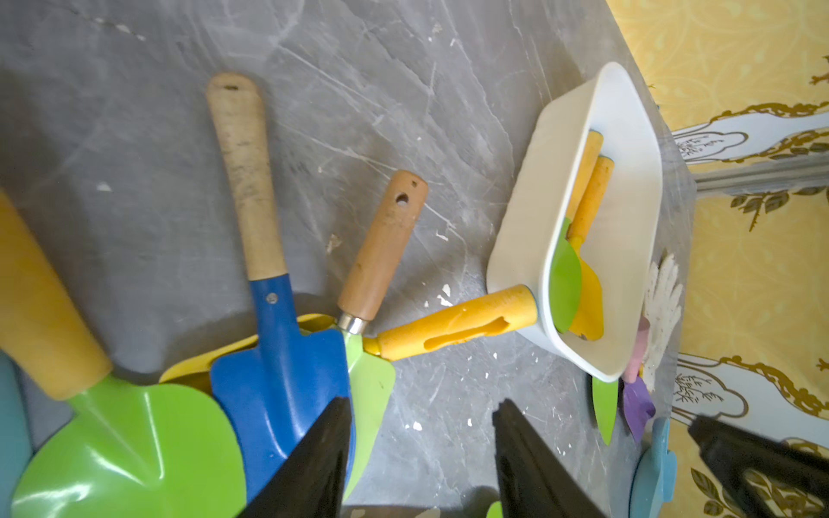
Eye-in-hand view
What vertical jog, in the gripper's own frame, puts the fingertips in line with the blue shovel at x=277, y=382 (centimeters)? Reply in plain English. In the gripper's frame, the vertical correction needed to align with the blue shovel at x=277, y=382 is 3.4 cm down.
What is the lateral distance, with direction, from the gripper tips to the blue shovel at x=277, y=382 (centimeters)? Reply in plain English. The left/right gap between the gripper fingers and the blue shovel at x=277, y=382 measures 7.0 cm to the left.
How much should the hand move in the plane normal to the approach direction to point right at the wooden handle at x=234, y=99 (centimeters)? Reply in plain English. To center the wooden handle at x=234, y=99 on the tool axis, the gripper moves 8.1 cm to the left and 8.6 cm up.
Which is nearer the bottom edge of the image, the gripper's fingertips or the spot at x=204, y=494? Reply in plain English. The spot at x=204, y=494 is closer to the bottom edge than the gripper's fingertips.
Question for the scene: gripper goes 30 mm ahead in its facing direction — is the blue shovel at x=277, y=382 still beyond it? yes
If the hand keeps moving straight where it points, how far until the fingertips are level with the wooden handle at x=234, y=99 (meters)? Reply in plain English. Projected onto the approach axis, the distance from the fingertips to the wooden handle at x=234, y=99 comes to 0.082 m.
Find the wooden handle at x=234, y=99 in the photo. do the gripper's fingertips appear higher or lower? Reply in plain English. The gripper's fingertips are lower in the photo.
